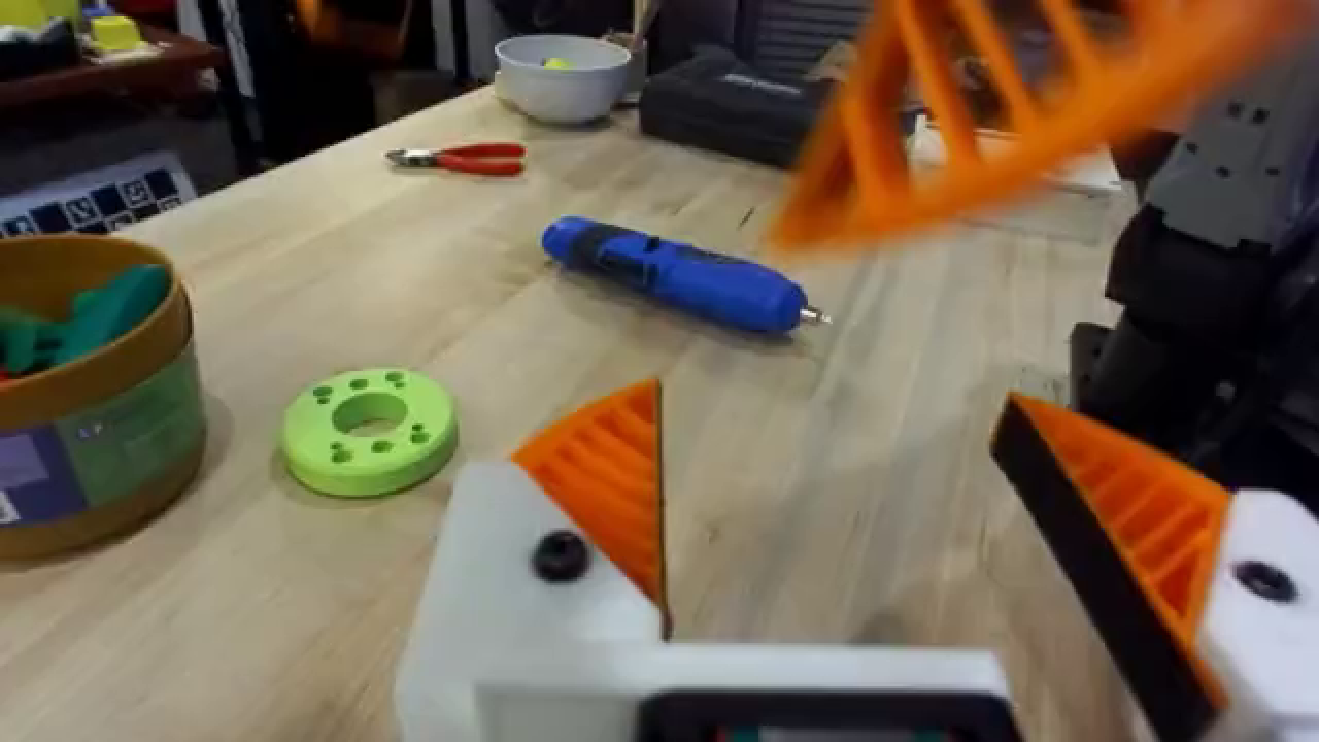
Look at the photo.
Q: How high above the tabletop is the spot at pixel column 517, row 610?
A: Its height is 20.0 cm.
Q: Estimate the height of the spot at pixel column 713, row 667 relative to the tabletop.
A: It's 20.9 cm up.
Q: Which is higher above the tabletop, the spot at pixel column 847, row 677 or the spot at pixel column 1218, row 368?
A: The spot at pixel column 847, row 677 is higher.
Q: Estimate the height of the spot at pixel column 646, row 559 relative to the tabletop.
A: It's 19.3 cm up.
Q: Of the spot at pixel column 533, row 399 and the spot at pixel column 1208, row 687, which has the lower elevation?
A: It's the spot at pixel column 533, row 399.
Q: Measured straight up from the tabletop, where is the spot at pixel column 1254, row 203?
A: Its height is 16.4 cm.
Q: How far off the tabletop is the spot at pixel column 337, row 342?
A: Its height is 0.0 cm.
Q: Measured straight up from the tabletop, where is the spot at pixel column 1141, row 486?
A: It's 19.1 cm up.
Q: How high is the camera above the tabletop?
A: The camera is at 28.2 cm.
